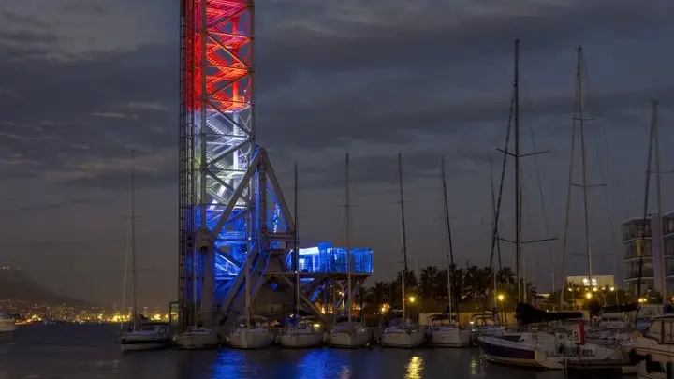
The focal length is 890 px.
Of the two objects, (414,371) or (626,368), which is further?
(414,371)

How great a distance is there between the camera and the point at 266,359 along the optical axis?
68.8 meters

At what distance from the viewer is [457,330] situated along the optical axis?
7700cm

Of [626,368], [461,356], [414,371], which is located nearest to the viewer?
[626,368]

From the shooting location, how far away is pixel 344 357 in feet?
232

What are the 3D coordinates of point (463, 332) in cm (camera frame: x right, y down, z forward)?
(1104, 1247, 7738)

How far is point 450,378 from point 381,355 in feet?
64.6

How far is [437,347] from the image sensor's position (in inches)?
3063

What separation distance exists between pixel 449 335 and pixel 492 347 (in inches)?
843

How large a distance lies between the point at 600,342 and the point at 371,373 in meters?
14.0

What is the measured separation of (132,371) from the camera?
2462 inches

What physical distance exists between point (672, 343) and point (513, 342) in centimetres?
1828

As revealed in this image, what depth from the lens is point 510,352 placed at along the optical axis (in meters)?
53.2

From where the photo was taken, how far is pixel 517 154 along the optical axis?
59438 millimetres

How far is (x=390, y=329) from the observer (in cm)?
7925

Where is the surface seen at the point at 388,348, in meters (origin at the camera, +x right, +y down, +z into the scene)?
(4.49, 14.00, 78.19)

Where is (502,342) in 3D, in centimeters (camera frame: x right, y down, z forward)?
(1011, 939, 5438)

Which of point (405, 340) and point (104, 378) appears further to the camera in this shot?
point (405, 340)

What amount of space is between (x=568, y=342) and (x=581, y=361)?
225 centimetres

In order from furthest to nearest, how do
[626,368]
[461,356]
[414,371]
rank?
[461,356], [414,371], [626,368]

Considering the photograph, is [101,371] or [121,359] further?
[121,359]

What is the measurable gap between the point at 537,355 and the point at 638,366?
12.5 metres

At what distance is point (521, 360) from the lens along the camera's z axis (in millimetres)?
52156
